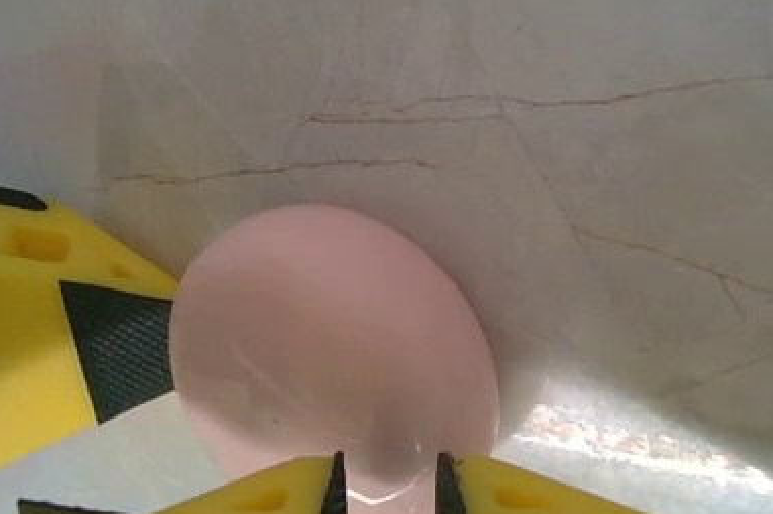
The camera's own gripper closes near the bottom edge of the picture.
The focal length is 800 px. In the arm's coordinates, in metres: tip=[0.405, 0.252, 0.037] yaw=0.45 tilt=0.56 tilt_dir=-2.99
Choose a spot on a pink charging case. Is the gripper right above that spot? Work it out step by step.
Pink charging case: at (336, 358)
Spot straight below the gripper: (417, 466)
Gap right in the image ≈ -0.012 m
Gap up in the image ≈ 0.011 m
Image right, in the arm's axes = (cos(yaw), sin(yaw)) = (cos(0.45), sin(0.45)) = (0.900, 0.435)
Image up, in the arm's axes = (-sin(yaw), cos(yaw)) = (-0.435, 0.900)
Move = gap right × image right + gap up × image up = -0.012 × (0.900, 0.435) + 0.011 × (-0.435, 0.900) = (-0.016, 0.005) m
New position = tip + move = (0.405, 0.252) + (-0.016, 0.005) = (0.389, 0.257) m
Distance to move = √((-0.016)² + 0.005²) = 0.017 m
Lined up (within 0.02 m)? 0.017 < 0.02, so yes
